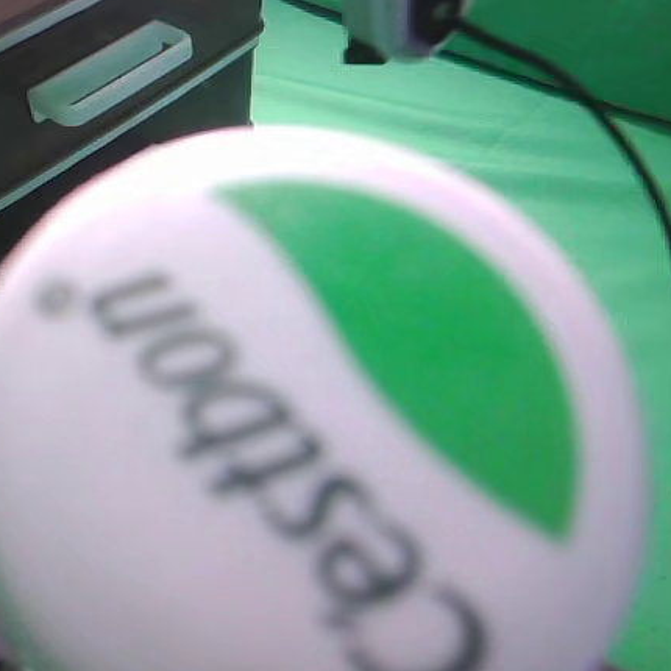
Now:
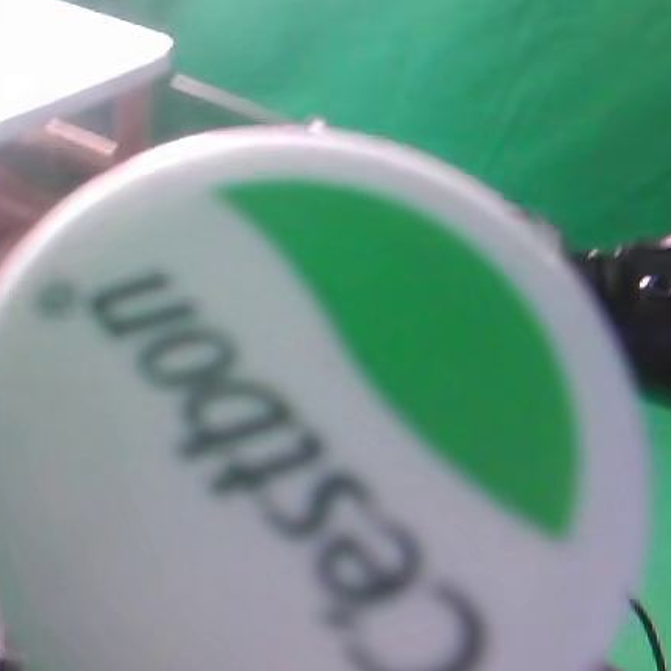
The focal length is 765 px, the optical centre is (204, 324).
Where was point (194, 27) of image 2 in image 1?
out of view
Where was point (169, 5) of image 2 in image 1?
out of view
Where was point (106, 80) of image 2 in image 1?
out of view
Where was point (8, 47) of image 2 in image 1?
out of view
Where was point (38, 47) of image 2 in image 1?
out of view
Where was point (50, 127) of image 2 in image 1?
out of view
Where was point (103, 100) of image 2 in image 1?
out of view
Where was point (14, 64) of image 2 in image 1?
out of view
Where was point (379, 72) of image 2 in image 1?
out of view
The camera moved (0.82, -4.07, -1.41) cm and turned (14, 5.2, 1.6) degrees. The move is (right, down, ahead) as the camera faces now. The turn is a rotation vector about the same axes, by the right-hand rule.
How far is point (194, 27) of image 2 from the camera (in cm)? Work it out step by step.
Match in image 1: out of view, so can't triangulate
Depth ~ 71.6 cm
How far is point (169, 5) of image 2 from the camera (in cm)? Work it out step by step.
Match in image 1: out of view, so can't triangulate
Depth ~ 72.0 cm
